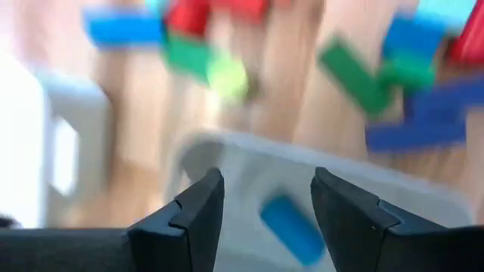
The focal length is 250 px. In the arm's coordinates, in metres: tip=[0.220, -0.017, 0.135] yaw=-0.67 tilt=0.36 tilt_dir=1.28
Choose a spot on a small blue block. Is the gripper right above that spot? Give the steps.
Small blue block: pixel (291, 225)
Where the gripper would land: (273, 156)
Error right in the image ≈ 0.016 m
Error up in the image ≈ -0.062 m
Image right, in the arm's axes = (cos(yaw), sin(yaw)) = (cos(-0.67), sin(-0.67)) = (0.784, -0.621)
Image up, in the arm's axes = (-sin(yaw), cos(yaw)) = (0.621, 0.784)
Move = error right × image right + error up × image up = 0.016 × (0.784, -0.621) + (-0.062) × (0.621, 0.784) = (-0.026, -0.059) m
Goal = tip + move = (0.220, -0.017) + (-0.026, -0.059) = (0.194, -0.076) m
Distance to move = √((-0.026)² + (-0.059)²) = 0.064 m
Lined up (within 0.02 m)? 0.064 ≥ 0.02, so no
